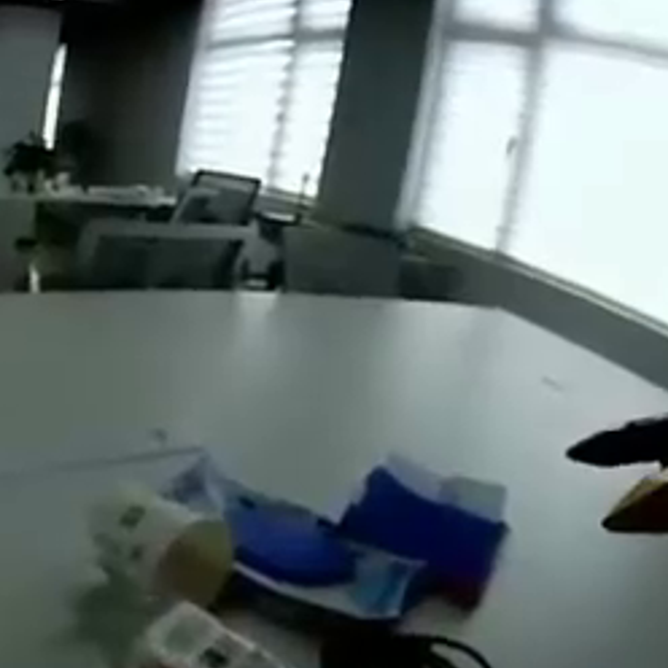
> Width across the paper cup, please. Round it.
6 centimeters.
> What is the true length of the paper cup, not its size in pixels?
[1] 6 centimeters
[2] 19 centimeters
[3] 34 centimeters
[4] 10 centimeters
[4]
> So how far away from us is the paper cup in this picture?
[1] 116 centimeters
[2] 63 centimeters
[3] 35 centimeters
[3]
